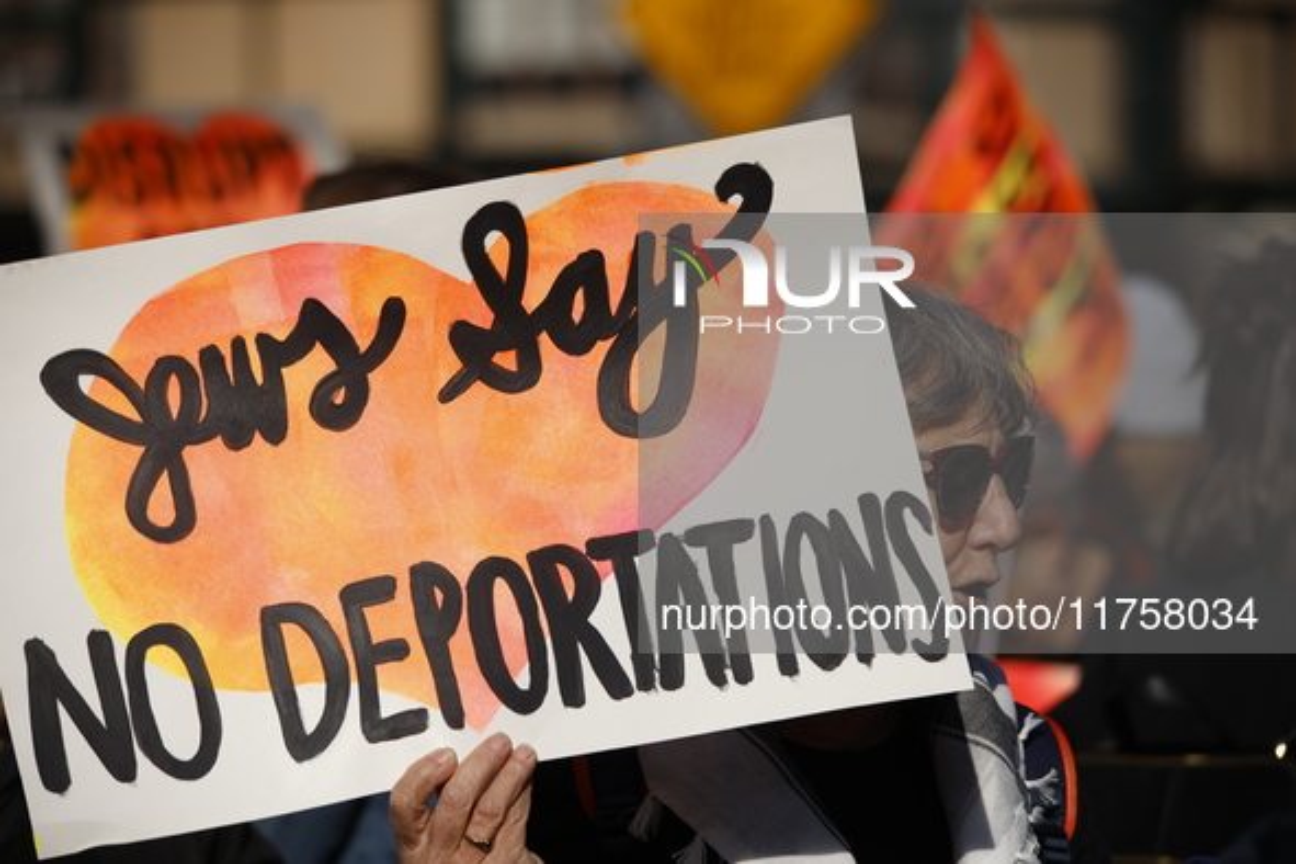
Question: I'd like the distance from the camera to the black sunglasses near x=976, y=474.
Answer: ~1.576 meters

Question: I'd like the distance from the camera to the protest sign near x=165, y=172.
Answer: ~3.562 meters

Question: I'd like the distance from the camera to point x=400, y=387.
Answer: ~1.565 meters

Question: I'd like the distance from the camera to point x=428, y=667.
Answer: ~1.539 meters

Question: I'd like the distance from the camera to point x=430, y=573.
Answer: ~1.544 meters

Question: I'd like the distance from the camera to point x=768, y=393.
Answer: ~1.544 meters

